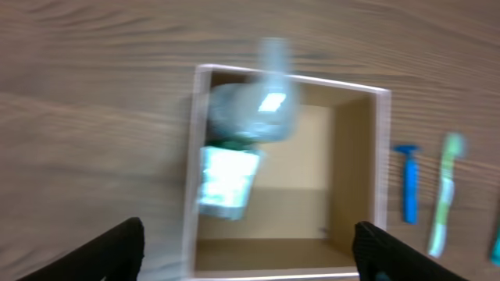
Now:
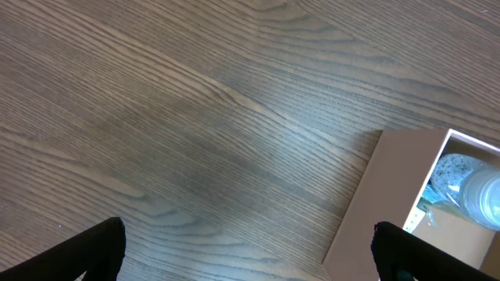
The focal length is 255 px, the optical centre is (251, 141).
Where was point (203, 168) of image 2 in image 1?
[22, 188]
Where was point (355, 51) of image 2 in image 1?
[148, 28]
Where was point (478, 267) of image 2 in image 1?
[326, 184]
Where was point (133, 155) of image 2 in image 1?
out of view
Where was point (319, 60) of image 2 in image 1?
[115, 45]
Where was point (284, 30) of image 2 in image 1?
[67, 24]
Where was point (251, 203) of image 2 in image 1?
[91, 205]
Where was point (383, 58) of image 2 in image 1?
[177, 27]
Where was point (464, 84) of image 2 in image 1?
[258, 32]
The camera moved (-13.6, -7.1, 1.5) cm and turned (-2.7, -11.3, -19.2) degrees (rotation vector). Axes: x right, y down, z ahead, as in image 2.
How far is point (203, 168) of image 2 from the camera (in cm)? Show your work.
In image 1: (22, 188)
Lens distortion: small
Corrected for the turn = (22, 188) rotated by (2.7, 11.3, 19.2) degrees = (99, 111)
Disparity in x = 99 − 203 = -104 px
Pixels from centre = 99 − 251 = -152 px
Depth = (focal length × move right − pixels from centre × move ahead) ÷ disparity = (255 × (-13.6) − (-152) × 1.5) ÷ (-104) = (-3468 − (-228)) ÷ (-104) = -3240 ÷ (-104) = 31.2 cm
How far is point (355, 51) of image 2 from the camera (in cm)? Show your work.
In image 1: (148, 28)
Lens distortion: small
Corrected for the turn = (148, 28) rotated by (2.7, 11.3, 19.2) degrees = (243, 0)
Disparity in x = 243 − 355 = -112 px
Pixels from centre = 243 − 251 = -8 px
Depth = (focal length × move right − pixels from centre × move ahead) ÷ disparity = (255 × (-13.6) − (-8) × 1.5) ÷ (-112) = (-3468 − (-12)) ÷ (-112) = -3456 ÷ (-112) = 30.9 cm
